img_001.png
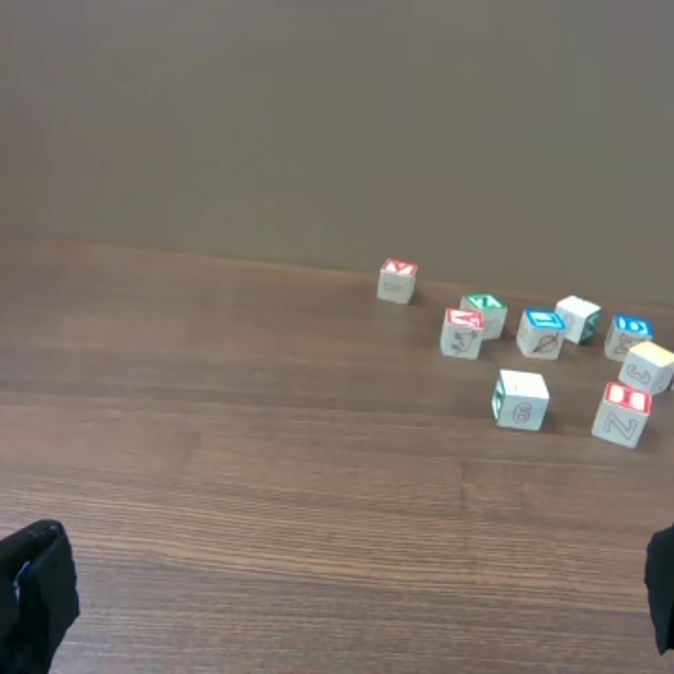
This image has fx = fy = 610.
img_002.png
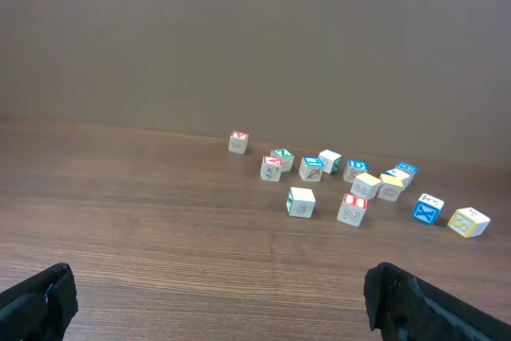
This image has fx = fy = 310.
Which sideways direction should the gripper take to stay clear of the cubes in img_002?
Left
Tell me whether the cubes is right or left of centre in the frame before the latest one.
Right
